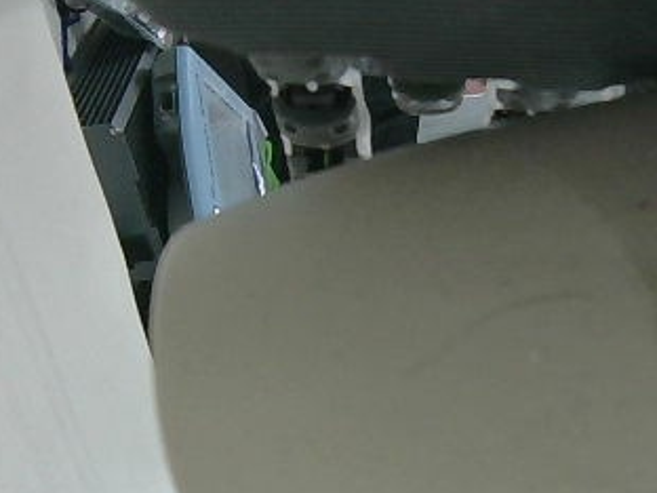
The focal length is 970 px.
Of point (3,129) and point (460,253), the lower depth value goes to point (460,253).
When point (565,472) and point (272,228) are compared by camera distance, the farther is point (272,228).
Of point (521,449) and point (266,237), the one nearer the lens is point (521,449).
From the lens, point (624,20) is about 3 inches away.
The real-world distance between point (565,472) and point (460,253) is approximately 1 inch.
